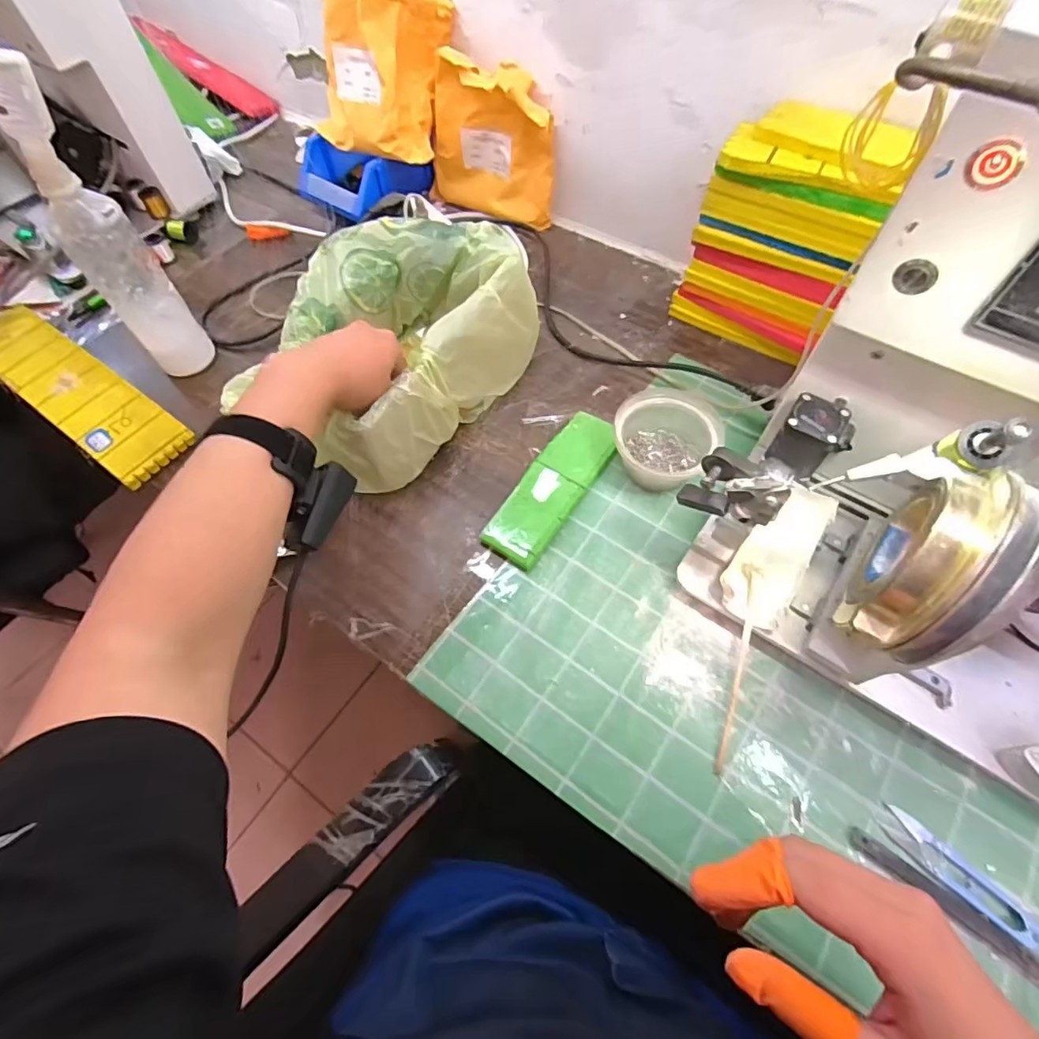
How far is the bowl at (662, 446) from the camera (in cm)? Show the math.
Edges: (614, 439), (724, 439)
Actual size ≈ 10.6 cm
Size in pixels = 724 - 614 = 110 px
Focal length ≈ 520 px
Depth = focal length × actual size / size in pixels = 520 × 10.6 / 110 = 50.1 cm
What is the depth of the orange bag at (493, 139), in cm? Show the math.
Edges: (501, 63), (500, 219)
Actual size ≈ 20.1 cm
Size in pixels = √((501 - 500)² + (219 - 63)²) = 156 px
Depth = focal length × actual size / size in pixels = 520 × 20.1 / 156 = 67.0 cm
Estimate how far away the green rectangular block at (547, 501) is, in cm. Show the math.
Edges: (600, 418), (500, 557)
Actual size ≈ 16.6 cm
Size in pixels = √((600 - 500)² + (557 - 418)²) = 171 px
Depth = focal length × actual size / size in pixels = 520 × 16.6 / 171 = 50.5 cm
